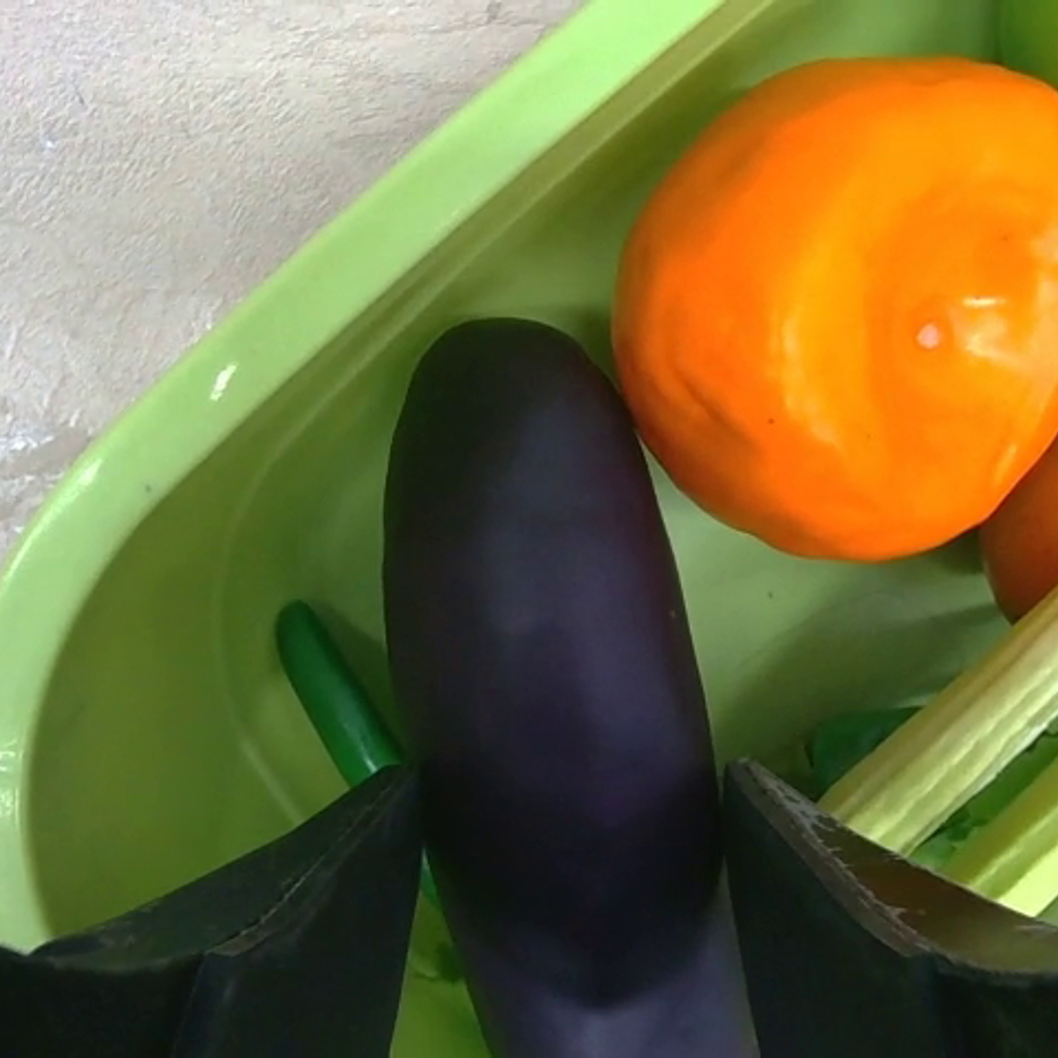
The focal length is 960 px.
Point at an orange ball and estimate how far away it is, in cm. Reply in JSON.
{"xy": [867, 287], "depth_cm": 12.4}
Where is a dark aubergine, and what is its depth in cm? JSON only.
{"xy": [536, 552], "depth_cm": 12.2}
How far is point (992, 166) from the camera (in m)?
0.123
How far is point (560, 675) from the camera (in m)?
0.118
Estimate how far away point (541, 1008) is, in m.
0.121
